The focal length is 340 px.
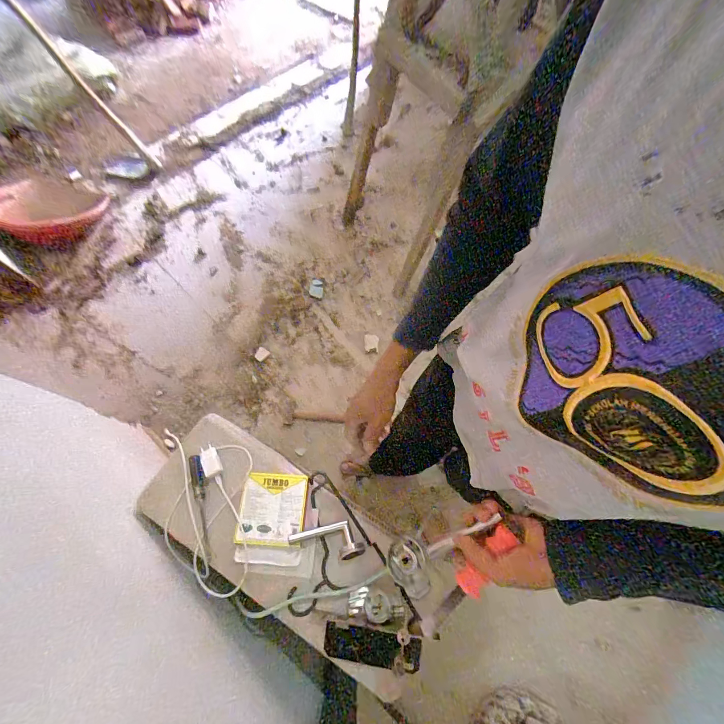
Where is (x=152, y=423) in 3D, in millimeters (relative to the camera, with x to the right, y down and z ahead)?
(-779, 228, 1269)

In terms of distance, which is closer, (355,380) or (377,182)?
(355,380)

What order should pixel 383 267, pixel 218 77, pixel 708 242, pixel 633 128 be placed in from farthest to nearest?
pixel 218 77
pixel 383 267
pixel 633 128
pixel 708 242

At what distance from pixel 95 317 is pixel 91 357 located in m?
0.18

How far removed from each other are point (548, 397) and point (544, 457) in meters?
0.09

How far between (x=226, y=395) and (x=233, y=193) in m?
0.98

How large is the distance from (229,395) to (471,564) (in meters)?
1.11

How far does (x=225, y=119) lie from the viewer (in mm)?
1755

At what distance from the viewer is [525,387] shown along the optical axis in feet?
0.96

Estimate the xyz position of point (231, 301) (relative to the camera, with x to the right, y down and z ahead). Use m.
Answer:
(-0.564, -0.263, 1.478)

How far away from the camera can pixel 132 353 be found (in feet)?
4.39

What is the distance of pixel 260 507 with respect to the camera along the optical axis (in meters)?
0.70

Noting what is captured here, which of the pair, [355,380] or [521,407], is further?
[355,380]

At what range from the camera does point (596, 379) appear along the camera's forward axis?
226 millimetres

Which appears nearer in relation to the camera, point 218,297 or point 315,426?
point 315,426

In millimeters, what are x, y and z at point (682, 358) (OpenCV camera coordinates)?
(165, -2, 176)

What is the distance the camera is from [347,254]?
1460 mm

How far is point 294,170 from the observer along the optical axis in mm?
1578

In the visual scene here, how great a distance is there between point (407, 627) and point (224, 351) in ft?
3.62

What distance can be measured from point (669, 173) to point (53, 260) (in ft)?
6.49

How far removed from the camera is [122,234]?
1.60 meters

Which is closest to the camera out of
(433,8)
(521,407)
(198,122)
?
(521,407)

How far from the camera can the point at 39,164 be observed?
1.84 metres
